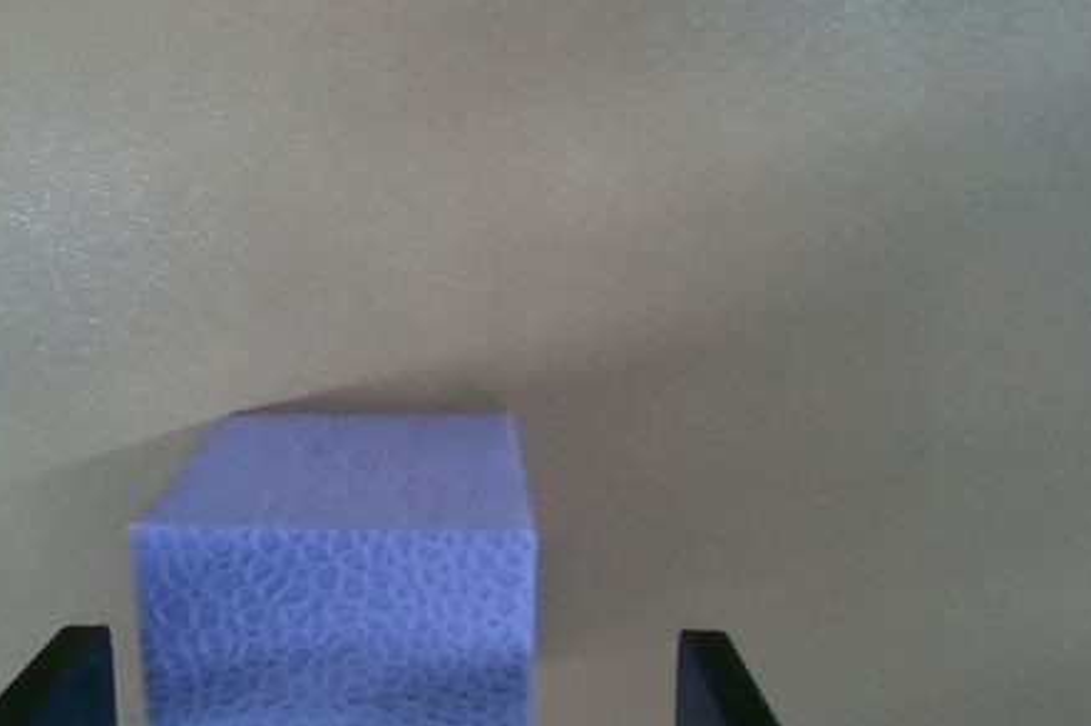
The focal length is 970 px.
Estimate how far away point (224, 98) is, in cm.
18.8
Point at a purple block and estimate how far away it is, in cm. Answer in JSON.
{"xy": [334, 565], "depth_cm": 14.3}
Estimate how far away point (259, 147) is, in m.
0.190
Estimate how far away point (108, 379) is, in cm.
19.9
